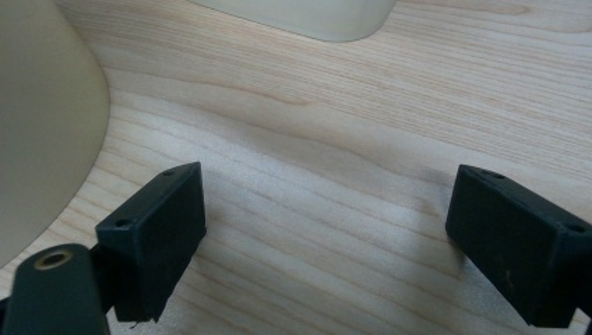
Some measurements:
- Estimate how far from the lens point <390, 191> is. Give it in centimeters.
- 10.9 cm
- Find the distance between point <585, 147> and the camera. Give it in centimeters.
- 11.7 cm
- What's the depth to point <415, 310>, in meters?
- 0.091 m
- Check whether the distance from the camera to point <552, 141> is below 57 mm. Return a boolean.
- False
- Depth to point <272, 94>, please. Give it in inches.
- 5.1 in
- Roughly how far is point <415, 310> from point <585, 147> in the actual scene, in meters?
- 0.095 m
